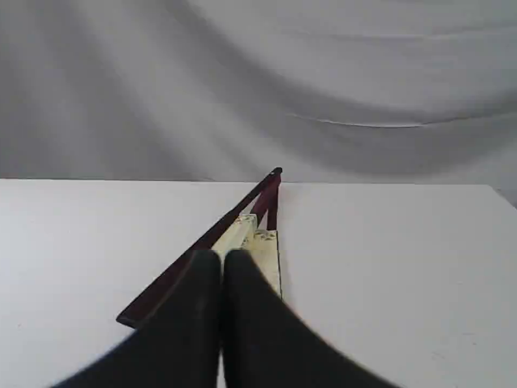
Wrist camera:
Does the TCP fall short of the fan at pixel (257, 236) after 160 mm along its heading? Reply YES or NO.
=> YES
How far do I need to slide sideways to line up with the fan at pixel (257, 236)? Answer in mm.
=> Right: 44 mm
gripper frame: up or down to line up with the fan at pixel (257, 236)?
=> Down
